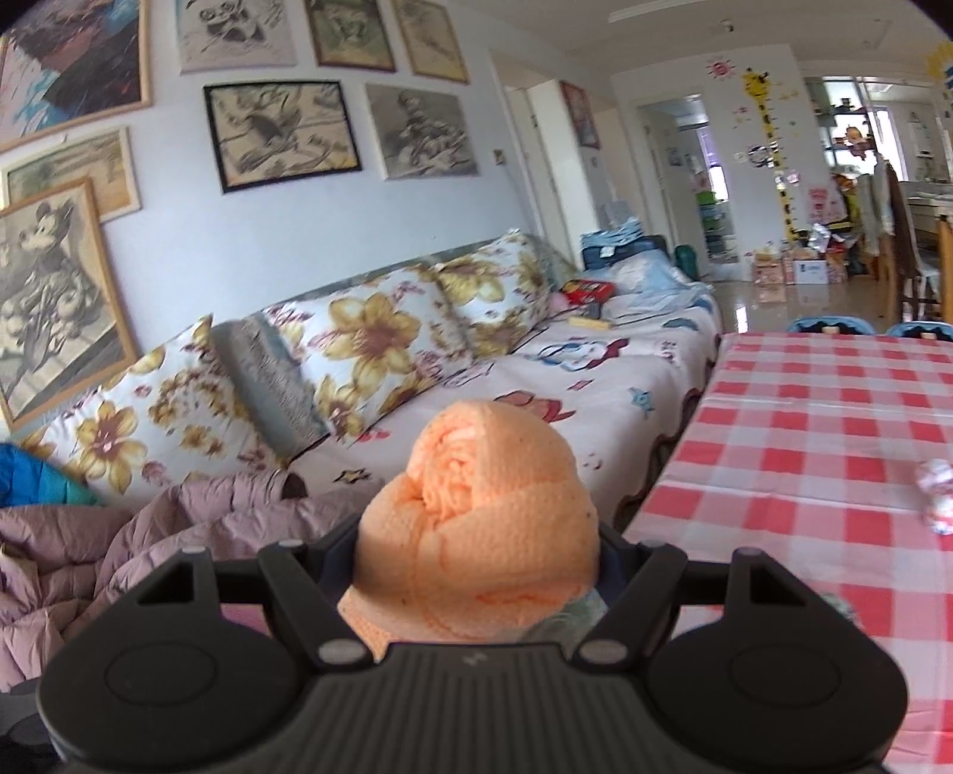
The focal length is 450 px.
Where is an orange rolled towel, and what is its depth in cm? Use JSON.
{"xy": [482, 524], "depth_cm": 10.1}
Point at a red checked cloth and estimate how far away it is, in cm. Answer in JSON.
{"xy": [834, 429], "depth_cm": 42.2}
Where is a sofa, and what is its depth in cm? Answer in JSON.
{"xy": [536, 381], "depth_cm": 113.4}
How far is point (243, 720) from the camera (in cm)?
4.0
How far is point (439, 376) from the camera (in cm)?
118.0
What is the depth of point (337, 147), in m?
1.228
